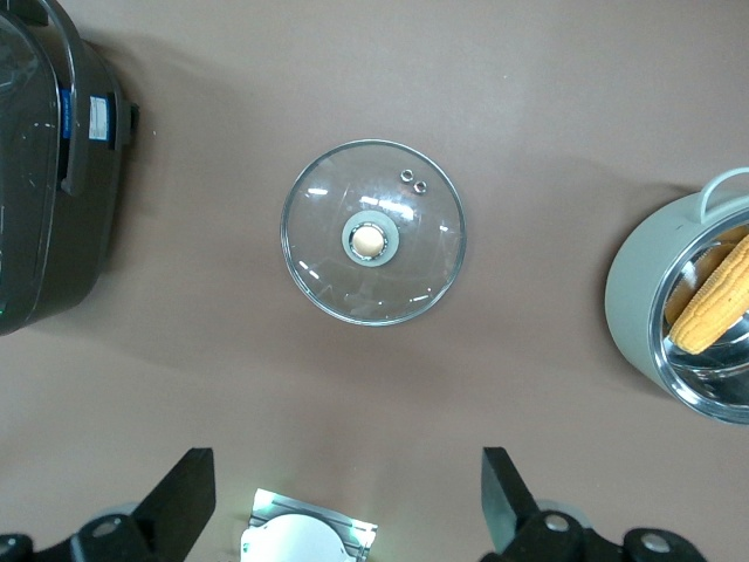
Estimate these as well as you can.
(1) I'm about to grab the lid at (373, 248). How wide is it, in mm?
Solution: 236 mm
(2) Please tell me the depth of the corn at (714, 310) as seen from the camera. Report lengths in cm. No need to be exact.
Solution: 50 cm
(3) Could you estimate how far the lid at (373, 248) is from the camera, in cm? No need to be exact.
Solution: 54 cm
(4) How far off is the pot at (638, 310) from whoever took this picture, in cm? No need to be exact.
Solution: 48 cm
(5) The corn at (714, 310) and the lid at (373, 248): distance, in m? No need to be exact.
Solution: 0.39 m
